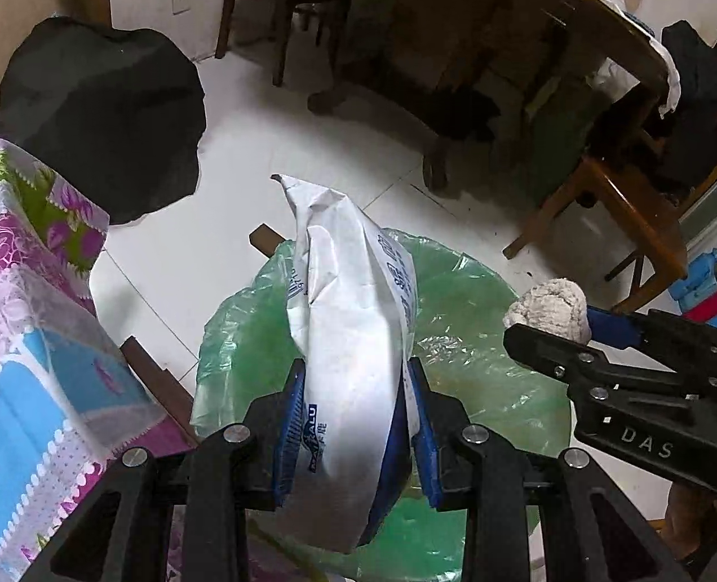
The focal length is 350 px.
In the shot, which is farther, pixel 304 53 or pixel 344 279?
pixel 304 53

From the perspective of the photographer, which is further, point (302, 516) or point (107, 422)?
point (107, 422)

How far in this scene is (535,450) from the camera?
22.0cm

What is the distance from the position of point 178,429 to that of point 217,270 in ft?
1.51

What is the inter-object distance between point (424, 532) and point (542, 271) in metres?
1.01

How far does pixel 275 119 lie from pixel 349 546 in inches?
47.82

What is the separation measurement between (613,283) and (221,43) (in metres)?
1.95

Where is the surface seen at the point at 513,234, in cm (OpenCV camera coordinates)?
(50.8, -18.3, 104.9)

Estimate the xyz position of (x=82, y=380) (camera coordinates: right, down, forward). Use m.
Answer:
(-0.184, 0.062, 0.172)

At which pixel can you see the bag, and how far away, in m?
[470,323], 0.287 m

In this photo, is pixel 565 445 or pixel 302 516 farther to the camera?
pixel 565 445

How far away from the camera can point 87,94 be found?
0.58 meters

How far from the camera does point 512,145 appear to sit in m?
1.32

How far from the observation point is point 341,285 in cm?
12.0

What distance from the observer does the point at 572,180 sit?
0.70m

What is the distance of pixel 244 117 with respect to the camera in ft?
3.41

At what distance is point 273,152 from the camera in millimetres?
978

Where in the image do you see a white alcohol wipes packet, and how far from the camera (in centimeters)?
(351, 335), 11.2 centimeters

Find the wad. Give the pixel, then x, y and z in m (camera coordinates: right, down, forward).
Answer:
(549,303), at (0.095, 0.007, 0.154)

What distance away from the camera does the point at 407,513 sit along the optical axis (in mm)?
226
